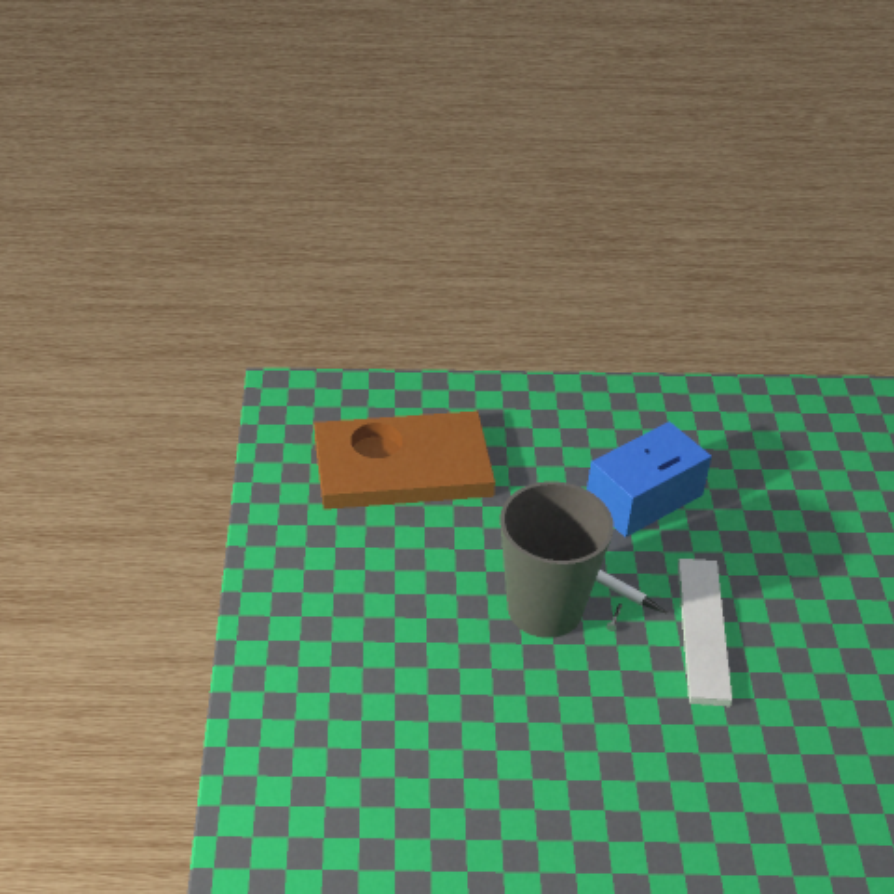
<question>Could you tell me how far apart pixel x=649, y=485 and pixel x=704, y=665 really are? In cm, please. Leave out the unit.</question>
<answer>15</answer>
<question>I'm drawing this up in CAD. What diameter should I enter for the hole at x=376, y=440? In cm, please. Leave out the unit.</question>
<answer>4</answer>
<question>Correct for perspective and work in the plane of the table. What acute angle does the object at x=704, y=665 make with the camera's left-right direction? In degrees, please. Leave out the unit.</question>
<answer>87</answer>
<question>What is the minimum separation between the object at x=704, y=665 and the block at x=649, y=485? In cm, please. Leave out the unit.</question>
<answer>4</answer>
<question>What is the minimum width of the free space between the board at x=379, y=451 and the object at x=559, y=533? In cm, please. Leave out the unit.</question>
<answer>9</answer>
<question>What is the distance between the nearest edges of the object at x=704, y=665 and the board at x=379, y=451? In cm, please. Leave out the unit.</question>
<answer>15</answer>
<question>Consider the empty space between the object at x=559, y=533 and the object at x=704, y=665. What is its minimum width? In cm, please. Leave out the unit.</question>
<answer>7</answer>
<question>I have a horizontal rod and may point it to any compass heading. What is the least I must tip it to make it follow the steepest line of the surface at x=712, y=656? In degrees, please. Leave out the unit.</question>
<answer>0</answer>
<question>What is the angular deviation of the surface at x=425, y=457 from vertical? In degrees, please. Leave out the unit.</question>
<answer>90</answer>
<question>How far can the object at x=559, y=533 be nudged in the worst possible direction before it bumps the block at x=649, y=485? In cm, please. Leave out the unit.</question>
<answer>6</answer>
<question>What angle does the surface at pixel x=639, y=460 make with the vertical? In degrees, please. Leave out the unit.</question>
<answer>89</answer>
